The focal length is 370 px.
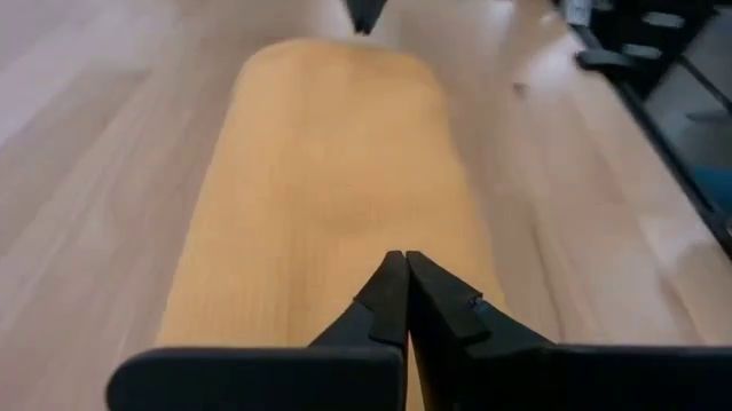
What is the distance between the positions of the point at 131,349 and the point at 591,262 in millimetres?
255

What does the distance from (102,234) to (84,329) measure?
0.183 ft

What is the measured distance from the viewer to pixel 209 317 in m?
0.147

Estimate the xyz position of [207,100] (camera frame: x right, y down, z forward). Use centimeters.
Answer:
(-12.4, -8.3, 29.2)

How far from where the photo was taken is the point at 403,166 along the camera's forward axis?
8.35 inches

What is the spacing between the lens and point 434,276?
0.086m

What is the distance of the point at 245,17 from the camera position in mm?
388

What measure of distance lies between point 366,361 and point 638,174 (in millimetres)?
319

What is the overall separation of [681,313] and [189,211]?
0.288 metres

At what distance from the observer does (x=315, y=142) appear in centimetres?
21.6

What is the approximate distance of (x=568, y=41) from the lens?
41.9 cm

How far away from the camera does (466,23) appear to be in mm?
426

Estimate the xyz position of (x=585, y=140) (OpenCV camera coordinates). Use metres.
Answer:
(0.182, -0.054, 0.304)

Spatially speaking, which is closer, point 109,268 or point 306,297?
point 306,297

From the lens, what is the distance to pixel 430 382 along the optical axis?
7.7 centimetres

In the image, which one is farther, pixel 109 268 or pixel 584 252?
pixel 584 252

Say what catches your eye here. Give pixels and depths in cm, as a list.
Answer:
- towel [331,172]: 20.3 cm

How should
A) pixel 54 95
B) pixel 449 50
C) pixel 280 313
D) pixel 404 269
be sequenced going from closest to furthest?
1. pixel 404 269
2. pixel 280 313
3. pixel 54 95
4. pixel 449 50
